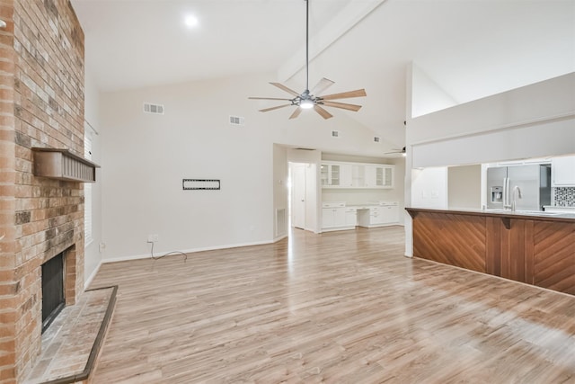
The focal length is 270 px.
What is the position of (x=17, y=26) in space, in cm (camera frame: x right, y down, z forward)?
(-166, -101, 164)

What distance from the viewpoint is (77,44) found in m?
2.88

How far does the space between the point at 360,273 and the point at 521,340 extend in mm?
2021

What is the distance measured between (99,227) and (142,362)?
3.42 m

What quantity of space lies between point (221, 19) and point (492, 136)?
4.13 m

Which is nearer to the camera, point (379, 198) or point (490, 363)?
point (490, 363)

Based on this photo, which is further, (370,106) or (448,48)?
(370,106)

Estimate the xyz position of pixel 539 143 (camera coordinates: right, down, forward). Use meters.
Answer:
(3.23, -0.62, 3.41)

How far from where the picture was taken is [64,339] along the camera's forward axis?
2.05 metres

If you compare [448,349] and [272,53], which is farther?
[272,53]

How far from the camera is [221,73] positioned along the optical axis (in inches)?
213

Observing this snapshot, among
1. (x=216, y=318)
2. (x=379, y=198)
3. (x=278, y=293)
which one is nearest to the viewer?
(x=216, y=318)

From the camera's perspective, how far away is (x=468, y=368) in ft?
6.35

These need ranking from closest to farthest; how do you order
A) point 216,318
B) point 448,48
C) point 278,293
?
point 216,318 < point 278,293 < point 448,48

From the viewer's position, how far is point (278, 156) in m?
6.86

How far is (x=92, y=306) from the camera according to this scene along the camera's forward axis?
2.68 m

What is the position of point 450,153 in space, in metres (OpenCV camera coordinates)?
(2.70, -0.64, 4.42)

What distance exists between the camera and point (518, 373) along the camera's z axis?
188cm

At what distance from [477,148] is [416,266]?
2091 millimetres

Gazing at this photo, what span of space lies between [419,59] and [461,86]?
3.69ft

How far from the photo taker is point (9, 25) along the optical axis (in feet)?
5.19

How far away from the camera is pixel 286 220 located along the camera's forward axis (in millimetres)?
7422

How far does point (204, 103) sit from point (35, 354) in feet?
15.9
